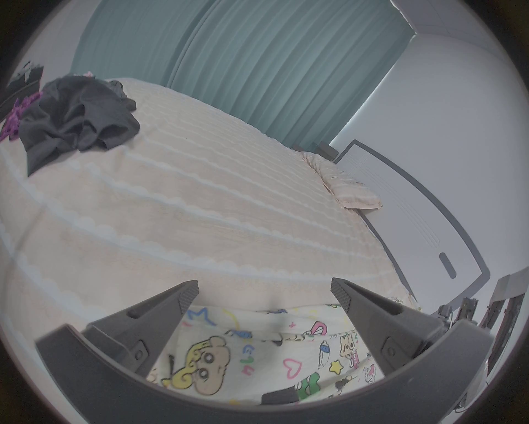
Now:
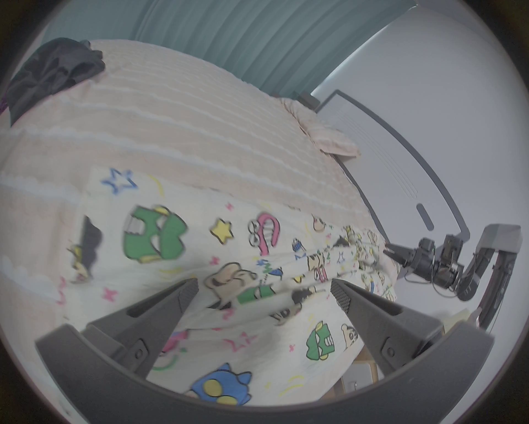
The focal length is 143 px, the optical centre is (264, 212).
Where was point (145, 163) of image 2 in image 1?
[207, 284]
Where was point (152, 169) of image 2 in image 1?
[216, 292]
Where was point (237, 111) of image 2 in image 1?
[273, 185]
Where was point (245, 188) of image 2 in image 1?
[294, 292]
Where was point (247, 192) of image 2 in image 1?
[296, 296]
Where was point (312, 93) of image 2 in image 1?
[330, 144]
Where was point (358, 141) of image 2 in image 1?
[378, 192]
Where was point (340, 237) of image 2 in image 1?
hidden
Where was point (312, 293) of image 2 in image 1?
[348, 379]
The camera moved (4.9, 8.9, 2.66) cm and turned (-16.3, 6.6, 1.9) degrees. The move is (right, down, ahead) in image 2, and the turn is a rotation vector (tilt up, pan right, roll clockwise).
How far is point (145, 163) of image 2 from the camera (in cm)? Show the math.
Same point in image 1: (207, 284)
Lens distortion: too large to triangulate
Estimated depth ≈ 11.7 cm
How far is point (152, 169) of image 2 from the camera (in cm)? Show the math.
Same point in image 1: (216, 292)
Lens distortion: too large to triangulate
Estimated depth ≈ 12.0 cm
